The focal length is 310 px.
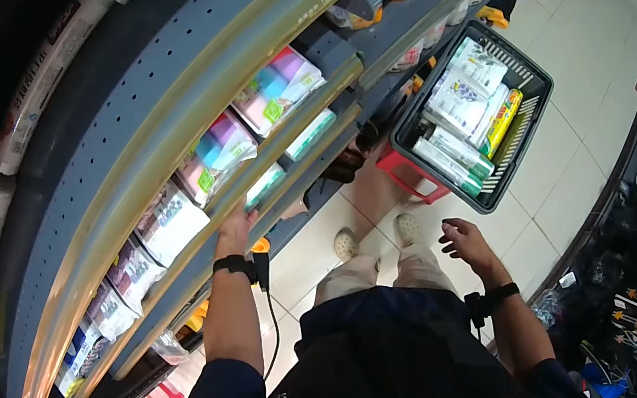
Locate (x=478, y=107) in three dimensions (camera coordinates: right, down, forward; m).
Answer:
(0.437, -0.252, 0.734)

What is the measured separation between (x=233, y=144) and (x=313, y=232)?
107.8 centimetres

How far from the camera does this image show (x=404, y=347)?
1.069 ft

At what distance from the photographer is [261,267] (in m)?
0.545

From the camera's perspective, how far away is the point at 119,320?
0.457 metres

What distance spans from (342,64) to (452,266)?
3.256 ft

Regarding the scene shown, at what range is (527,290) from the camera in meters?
1.353

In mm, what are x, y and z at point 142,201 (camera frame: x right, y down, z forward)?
(-160, 2, 246)

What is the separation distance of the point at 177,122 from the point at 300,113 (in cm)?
24.8

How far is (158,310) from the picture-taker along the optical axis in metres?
0.689

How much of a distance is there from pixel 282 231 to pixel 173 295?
70.3cm

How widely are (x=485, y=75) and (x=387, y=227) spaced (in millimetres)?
878

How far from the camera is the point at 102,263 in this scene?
0.252 metres

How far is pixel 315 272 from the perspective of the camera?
1451mm

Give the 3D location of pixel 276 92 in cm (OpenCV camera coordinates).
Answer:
(-6.1, -15.2, 41.9)

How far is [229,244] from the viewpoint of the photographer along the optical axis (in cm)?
54.2

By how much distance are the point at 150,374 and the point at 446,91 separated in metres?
1.373

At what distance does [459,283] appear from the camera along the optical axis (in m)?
1.005
